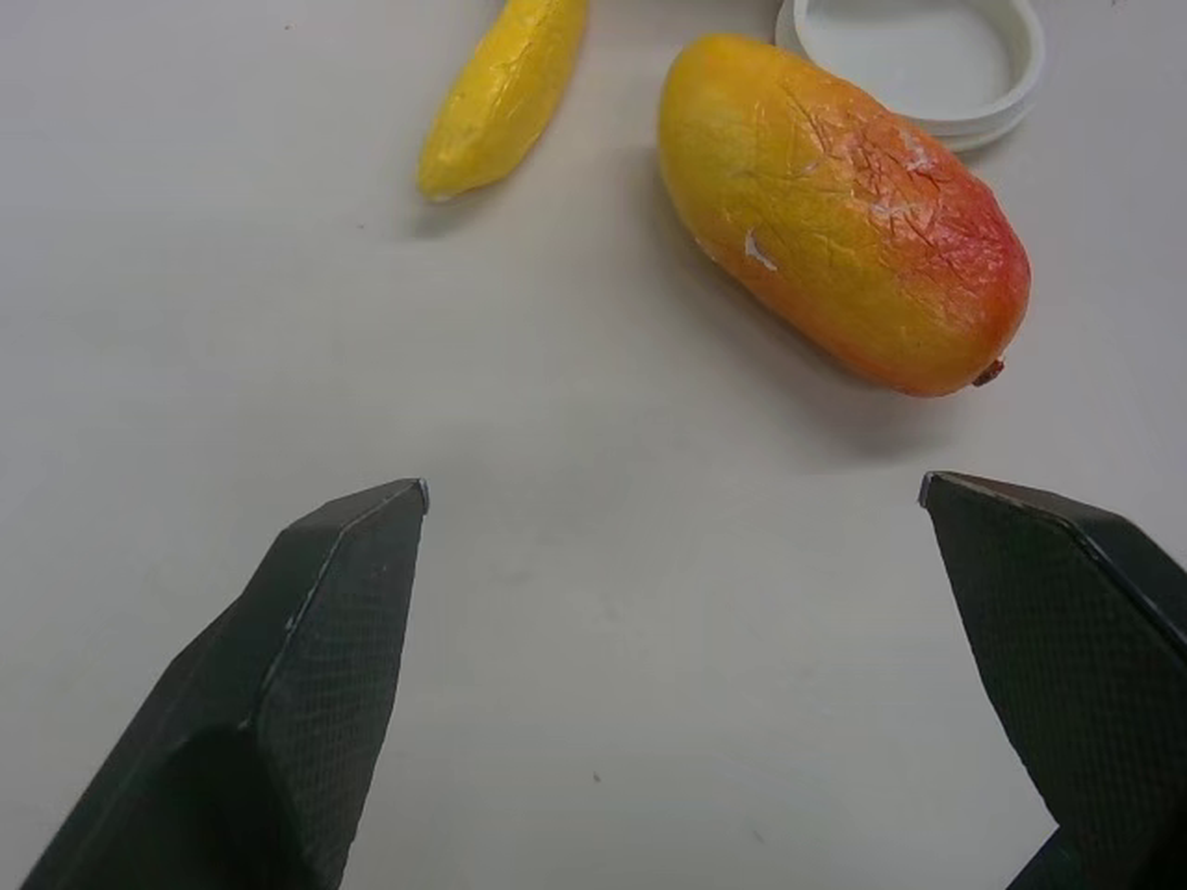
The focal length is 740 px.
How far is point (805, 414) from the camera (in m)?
0.189
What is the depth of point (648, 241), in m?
0.210
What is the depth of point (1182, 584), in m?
0.064
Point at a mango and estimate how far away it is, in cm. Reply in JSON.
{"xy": [826, 203], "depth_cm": 16.5}
